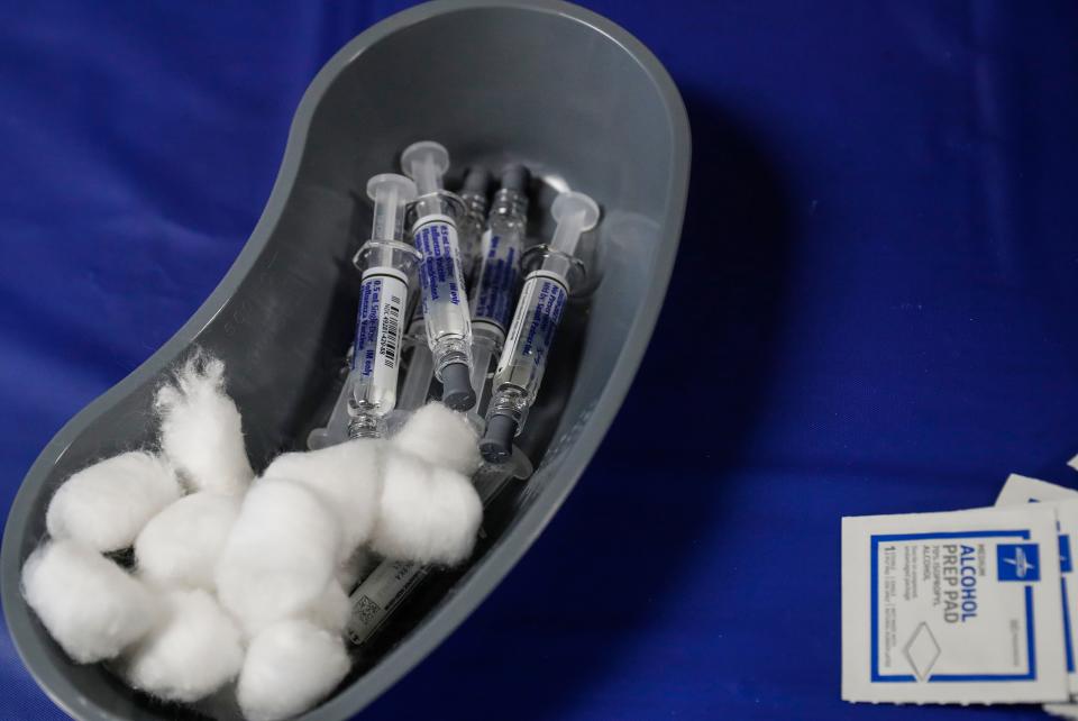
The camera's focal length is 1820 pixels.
- Between the alcohol prep pad packet at pixel (952, 607) and the white cotton ball at pixel (276, 554), which is nearer the lens? Answer in JSON.
- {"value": "white cotton ball"}
- How distant is the syringe barrel at pixel (446, 299) from the syringe at pixel (536, 322), in cm? Answer in JSON.
- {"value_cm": 3}
- Report the depth value at the syringe at pixel (536, 322). [cm] Answer in JSON.
- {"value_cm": 52}
- Less than 90 cm between the lens and the syringe barrel at pixel (446, 299)? Answer in JSON.
- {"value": true}
- Give me the depth of point (208, 204). [cm] Answer in JSON.
- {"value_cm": 58}
- Estimate depth: point (197, 16). [cm] Answer in JSON.
- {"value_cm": 62}
- Please tell me the depth of point (836, 202) as seen from the camera. [cm] Answer in JSON.
- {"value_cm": 59}
- Need depth of point (796, 295) from the camera. [cm] Answer in JSON.
- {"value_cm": 57}
